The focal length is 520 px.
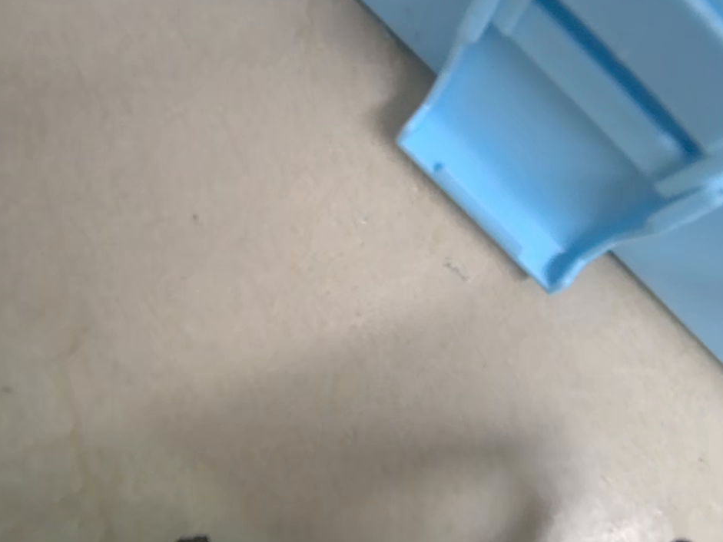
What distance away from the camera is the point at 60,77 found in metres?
0.12

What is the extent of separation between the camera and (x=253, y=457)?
105 millimetres

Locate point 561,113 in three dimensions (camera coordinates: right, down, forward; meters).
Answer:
(0.035, -0.026, 0.086)

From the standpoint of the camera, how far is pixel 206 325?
110 millimetres

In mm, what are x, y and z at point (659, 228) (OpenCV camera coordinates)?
(50, -7, 80)

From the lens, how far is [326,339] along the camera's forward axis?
11.2 cm

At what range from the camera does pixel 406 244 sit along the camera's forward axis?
4.62 inches

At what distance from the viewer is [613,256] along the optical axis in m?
0.12

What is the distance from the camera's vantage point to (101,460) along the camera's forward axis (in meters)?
0.10

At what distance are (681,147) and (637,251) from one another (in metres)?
0.04

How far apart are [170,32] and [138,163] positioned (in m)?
0.03

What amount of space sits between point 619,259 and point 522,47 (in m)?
0.07

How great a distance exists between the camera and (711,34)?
5.6 centimetres

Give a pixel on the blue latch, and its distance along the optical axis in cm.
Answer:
(595,127), 8.2 cm

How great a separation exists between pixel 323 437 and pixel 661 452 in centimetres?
8.1
